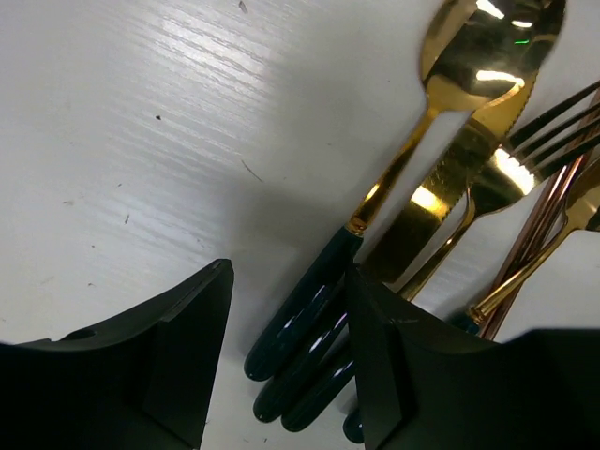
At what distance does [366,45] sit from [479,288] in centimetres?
11.1

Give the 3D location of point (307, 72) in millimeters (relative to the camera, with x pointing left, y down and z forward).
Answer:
(-3, -56, 131)

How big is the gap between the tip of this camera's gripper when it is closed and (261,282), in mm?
17

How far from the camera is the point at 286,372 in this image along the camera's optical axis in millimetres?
167

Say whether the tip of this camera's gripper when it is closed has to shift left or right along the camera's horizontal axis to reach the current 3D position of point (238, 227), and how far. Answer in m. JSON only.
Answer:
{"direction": "left", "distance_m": 0.019}

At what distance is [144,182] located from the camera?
0.14 metres

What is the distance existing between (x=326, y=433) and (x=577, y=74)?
0.19 meters

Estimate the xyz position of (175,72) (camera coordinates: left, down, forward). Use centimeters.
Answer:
(4.5, -5.6, 13.1)

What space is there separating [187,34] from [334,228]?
89 millimetres

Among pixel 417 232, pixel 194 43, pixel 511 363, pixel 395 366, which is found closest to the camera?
pixel 511 363

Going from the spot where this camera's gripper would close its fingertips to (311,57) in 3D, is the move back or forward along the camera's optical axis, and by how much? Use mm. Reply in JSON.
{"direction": "back", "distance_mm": 20}

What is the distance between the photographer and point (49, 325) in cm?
16.9

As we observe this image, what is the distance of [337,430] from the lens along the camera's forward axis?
190 millimetres

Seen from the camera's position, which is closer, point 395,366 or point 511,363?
point 511,363

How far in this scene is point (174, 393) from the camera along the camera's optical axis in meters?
0.09

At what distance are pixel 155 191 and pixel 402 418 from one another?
12.1cm

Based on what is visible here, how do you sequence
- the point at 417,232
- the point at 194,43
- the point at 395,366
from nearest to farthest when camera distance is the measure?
1. the point at 395,366
2. the point at 194,43
3. the point at 417,232

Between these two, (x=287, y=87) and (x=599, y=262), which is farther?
(x=599, y=262)

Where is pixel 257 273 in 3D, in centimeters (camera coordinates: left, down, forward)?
(1.8, 1.9, 15.9)

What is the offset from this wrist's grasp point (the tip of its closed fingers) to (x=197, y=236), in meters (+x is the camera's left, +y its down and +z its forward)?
(0.037, -0.013, 0.004)

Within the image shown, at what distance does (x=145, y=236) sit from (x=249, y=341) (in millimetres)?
67

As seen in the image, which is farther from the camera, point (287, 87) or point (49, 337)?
point (49, 337)

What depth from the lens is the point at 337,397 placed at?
0.18 metres

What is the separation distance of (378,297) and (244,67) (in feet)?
0.30

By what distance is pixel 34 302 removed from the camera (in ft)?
0.54

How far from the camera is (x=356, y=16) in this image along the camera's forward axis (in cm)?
12.5

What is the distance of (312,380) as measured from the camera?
0.560 ft
